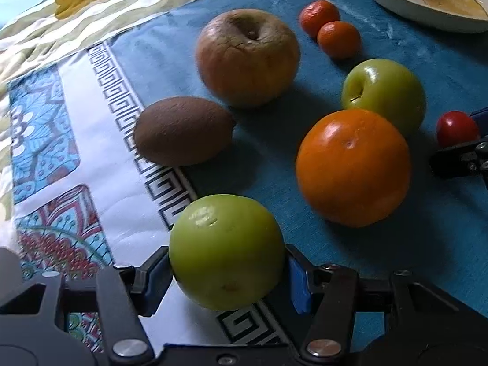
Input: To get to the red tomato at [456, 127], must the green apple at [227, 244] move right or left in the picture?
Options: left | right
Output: right
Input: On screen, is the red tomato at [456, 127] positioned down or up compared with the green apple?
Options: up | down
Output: up
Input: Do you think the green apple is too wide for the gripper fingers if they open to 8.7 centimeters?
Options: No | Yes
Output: No
